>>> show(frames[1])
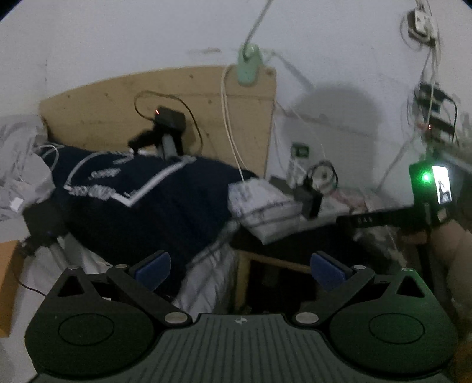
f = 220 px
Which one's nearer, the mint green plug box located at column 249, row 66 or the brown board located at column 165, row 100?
The mint green plug box

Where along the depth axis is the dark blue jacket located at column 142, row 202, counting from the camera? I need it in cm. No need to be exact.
About 37 cm

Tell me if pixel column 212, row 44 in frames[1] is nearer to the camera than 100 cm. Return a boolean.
True

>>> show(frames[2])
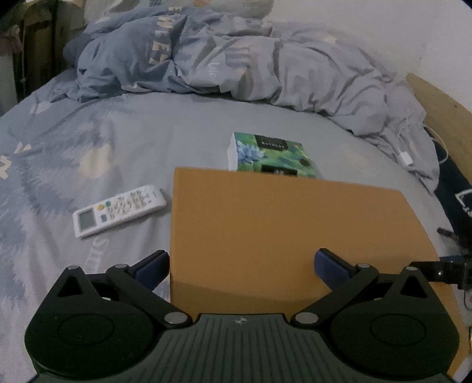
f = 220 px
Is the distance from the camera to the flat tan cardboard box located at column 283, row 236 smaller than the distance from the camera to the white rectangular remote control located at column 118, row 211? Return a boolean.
True

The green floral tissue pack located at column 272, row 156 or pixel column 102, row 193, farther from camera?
The green floral tissue pack located at column 272, row 156

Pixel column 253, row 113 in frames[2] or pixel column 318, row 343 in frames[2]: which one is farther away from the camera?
Pixel column 253, row 113 in frames[2]

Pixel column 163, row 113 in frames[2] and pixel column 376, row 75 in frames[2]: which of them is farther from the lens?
Pixel column 376, row 75 in frames[2]

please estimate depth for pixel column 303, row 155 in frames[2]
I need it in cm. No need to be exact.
About 37 cm

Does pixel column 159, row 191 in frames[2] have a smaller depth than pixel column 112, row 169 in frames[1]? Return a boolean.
True

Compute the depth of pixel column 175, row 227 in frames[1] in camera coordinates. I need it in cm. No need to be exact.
About 39 cm

